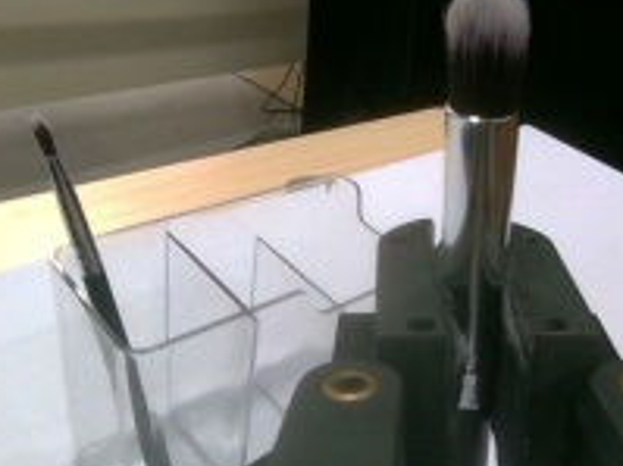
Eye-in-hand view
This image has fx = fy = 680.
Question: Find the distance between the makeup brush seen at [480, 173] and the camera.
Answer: 8.0 cm.

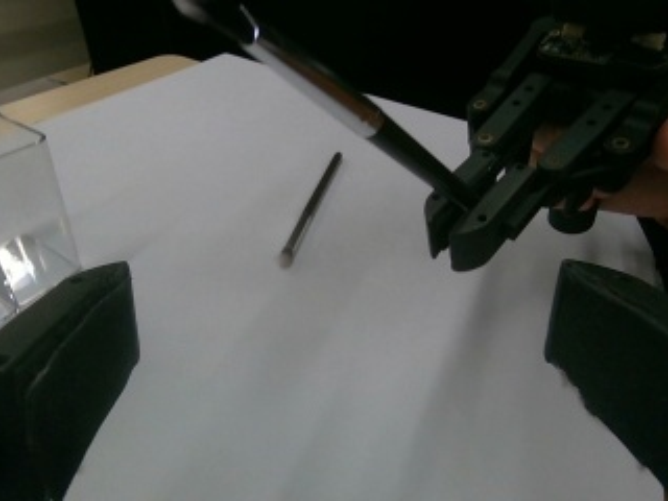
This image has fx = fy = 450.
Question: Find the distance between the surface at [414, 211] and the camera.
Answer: 35.2 cm.

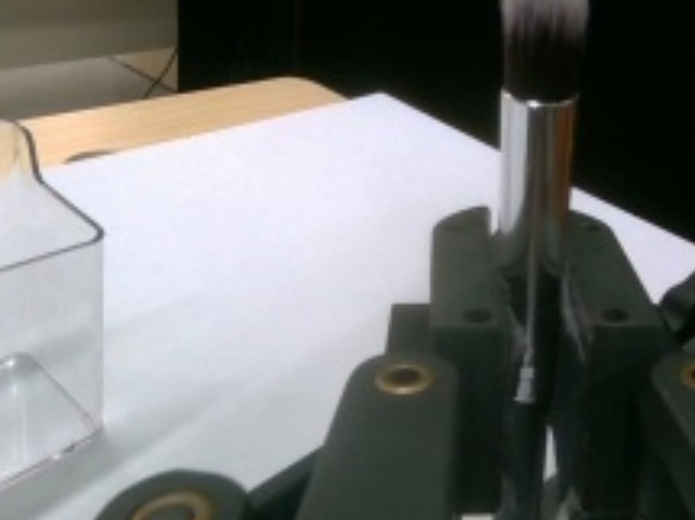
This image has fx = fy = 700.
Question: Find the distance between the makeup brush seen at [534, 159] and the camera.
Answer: 7.9 cm.

